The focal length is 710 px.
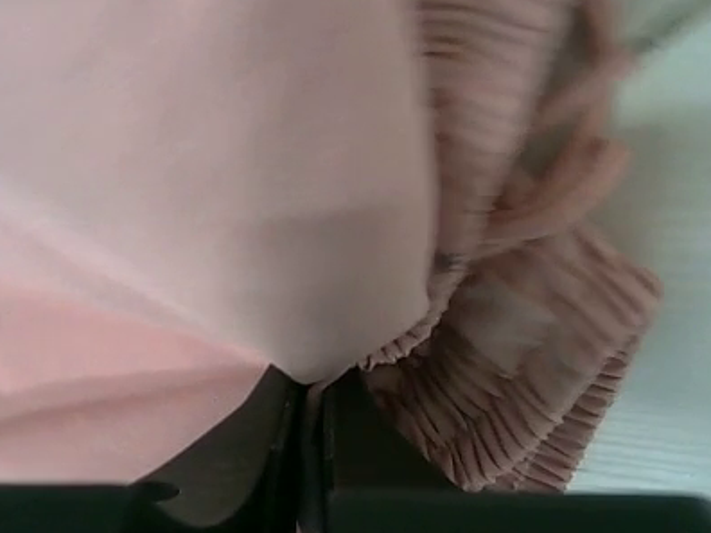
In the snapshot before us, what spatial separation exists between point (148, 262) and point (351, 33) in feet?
0.206

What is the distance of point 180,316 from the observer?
5.84 inches

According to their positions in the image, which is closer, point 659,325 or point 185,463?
point 185,463

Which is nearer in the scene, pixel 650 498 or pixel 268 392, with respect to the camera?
pixel 650 498

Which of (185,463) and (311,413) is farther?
(311,413)

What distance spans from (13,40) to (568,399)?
0.131 metres

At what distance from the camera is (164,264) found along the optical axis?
0.473 feet

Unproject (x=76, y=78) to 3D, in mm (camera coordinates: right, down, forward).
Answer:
(-55, -37, 139)

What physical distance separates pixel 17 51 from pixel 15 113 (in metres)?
0.013

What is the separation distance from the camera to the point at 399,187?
127mm

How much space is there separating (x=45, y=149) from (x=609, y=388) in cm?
12.6

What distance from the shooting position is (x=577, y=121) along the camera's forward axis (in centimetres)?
12.8

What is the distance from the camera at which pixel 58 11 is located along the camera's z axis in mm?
136

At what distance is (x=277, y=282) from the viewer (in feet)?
0.441

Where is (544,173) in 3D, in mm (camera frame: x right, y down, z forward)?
(35, -17, 132)

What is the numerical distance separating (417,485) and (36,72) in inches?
4.52

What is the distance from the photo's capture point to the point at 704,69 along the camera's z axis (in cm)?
11.9

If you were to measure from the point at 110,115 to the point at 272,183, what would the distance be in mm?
37

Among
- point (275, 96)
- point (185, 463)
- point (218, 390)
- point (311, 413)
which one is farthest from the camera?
point (218, 390)

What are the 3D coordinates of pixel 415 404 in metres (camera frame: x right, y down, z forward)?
(0.012, 0.028, 0.141)

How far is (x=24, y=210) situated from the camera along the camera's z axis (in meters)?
0.152

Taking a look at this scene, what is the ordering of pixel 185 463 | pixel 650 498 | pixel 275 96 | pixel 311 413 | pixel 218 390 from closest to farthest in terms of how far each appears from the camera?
pixel 650 498 < pixel 185 463 < pixel 311 413 < pixel 275 96 < pixel 218 390

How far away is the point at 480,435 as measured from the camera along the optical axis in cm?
13.9
